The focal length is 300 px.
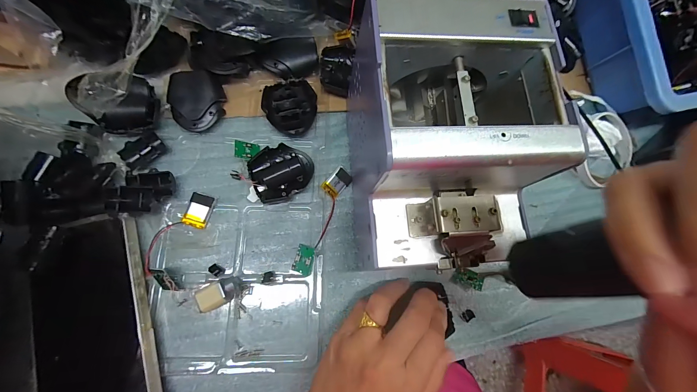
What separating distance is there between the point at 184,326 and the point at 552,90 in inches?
13.34

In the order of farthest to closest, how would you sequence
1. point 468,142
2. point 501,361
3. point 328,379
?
point 501,361 > point 328,379 > point 468,142

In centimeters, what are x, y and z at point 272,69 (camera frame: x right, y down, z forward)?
(-7.9, -13.1, 31.0)

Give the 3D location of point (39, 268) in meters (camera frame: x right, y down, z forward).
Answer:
(-0.248, 0.059, 0.240)

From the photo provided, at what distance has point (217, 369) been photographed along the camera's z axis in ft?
0.82

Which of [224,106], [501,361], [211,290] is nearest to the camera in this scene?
[211,290]

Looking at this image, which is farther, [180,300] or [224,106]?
[224,106]

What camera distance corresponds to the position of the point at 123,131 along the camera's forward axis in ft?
0.91

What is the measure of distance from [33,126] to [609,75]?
1.837 feet

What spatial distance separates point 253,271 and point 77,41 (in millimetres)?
267

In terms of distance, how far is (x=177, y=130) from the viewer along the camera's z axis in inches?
11.62

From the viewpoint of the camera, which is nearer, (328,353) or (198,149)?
(328,353)

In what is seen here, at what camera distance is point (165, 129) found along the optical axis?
0.29 meters

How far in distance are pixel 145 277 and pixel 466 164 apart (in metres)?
0.27

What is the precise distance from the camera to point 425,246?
0.22m

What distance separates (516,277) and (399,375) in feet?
0.35

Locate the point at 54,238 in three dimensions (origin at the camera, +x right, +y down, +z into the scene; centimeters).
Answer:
(-24.0, 3.5, 24.3)

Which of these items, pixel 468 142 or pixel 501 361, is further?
pixel 501 361

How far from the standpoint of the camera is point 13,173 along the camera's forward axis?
0.865 feet

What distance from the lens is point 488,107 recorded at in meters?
0.26

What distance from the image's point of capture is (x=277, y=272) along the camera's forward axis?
0.28m

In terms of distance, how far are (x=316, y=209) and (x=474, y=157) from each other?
0.17 metres

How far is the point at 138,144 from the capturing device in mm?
282
